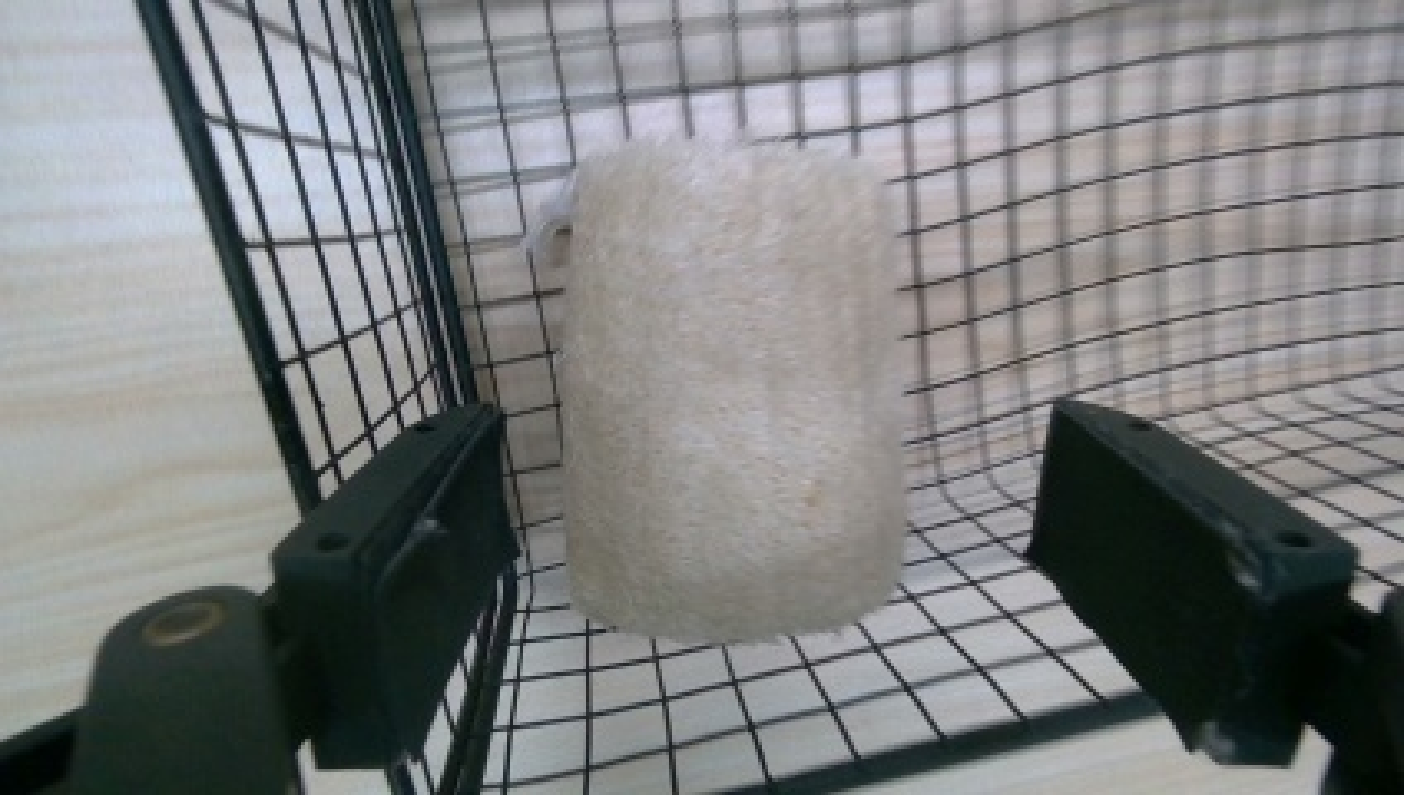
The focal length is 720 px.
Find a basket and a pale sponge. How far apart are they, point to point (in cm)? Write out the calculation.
Basket: at (1137, 154), depth ≈ 17.6 cm
Pale sponge: at (740, 505), depth ≈ 10.6 cm
Gap across the image ≈ 12.7 cm
Depth gap = 17.6 - 10.6 = 7.0 cm
Straight-line distance = √(gap across the image² + depth gap²) = √(12.7² + 7.0²) = 14.5 cm
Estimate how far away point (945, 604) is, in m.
0.198
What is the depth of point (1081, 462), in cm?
8.8
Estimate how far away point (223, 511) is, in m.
0.160
